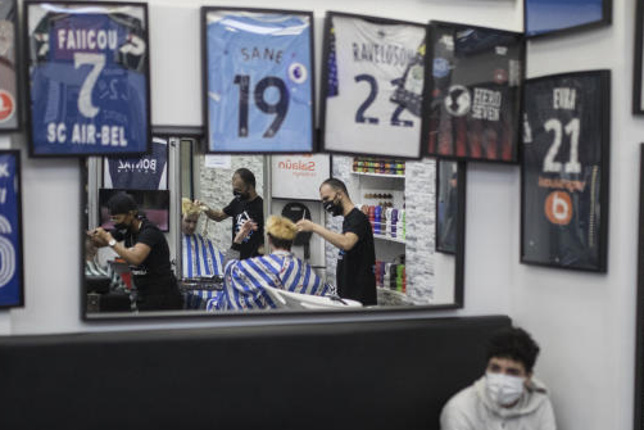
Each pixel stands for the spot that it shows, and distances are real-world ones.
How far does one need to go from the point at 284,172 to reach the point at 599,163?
179cm

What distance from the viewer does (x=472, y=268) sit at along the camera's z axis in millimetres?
4723

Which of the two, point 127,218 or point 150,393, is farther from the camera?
point 127,218

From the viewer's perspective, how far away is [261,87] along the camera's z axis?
423cm

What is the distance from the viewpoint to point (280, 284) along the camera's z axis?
16.7 feet

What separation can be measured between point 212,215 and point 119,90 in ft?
5.56

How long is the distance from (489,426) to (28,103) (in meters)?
2.06

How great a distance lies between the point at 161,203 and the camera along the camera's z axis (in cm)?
538

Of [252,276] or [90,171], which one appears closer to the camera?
[90,171]

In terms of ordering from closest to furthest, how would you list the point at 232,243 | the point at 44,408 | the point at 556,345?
the point at 44,408 → the point at 556,345 → the point at 232,243

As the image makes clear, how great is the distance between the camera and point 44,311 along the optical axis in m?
3.99

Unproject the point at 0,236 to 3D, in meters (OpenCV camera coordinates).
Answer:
(-1.14, 0.08, 3.86)

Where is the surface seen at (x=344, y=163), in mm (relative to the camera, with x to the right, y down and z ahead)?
(111, -254, 5439)

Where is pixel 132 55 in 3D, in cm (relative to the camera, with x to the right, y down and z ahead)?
(-70, -58, 404)

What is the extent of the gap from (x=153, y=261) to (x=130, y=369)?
132 cm

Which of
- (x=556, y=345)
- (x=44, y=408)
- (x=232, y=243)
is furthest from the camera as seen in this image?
(x=232, y=243)

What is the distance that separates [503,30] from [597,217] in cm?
94

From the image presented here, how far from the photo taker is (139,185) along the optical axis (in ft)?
16.8

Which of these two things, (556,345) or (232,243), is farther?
(232,243)

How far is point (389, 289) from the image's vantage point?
5.05 m

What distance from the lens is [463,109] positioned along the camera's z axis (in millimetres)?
4563

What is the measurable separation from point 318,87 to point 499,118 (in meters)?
0.81

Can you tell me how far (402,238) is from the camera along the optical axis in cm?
539
